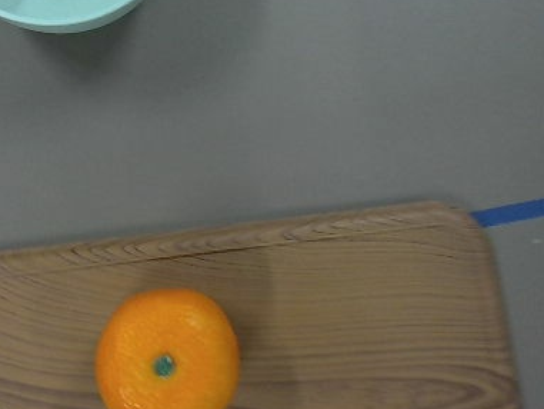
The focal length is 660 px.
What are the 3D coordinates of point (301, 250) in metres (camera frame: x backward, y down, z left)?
(-0.374, 0.026, -0.016)

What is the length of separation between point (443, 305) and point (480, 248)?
1.56 inches

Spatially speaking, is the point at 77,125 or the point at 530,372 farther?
the point at 530,372

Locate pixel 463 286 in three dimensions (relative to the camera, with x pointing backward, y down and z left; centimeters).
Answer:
(-38.7, 4.6, -10.7)

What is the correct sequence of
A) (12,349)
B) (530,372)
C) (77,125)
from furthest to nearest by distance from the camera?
(530,372) → (77,125) → (12,349)

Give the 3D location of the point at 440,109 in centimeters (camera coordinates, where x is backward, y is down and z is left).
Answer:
(-40.2, -5.6, -9.8)

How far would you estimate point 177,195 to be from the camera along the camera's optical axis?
0.371 metres

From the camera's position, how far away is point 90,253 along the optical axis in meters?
0.355

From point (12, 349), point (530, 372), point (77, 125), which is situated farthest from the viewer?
point (530, 372)

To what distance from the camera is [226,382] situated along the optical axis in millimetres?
313

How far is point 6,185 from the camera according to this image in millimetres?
357

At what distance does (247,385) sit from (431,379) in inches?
4.04

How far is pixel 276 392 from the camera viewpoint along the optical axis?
0.362 m

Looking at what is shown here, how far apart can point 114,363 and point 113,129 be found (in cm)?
13.5

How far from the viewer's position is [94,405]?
0.345 metres

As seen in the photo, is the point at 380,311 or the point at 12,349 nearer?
the point at 12,349

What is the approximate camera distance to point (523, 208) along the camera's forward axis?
1.318ft

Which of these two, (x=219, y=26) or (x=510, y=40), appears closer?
(x=219, y=26)

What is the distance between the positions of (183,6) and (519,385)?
28.8 centimetres

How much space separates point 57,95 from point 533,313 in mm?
298

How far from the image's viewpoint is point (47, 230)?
1.172 feet

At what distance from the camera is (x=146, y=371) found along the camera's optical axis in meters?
0.302

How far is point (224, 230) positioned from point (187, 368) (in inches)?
3.54
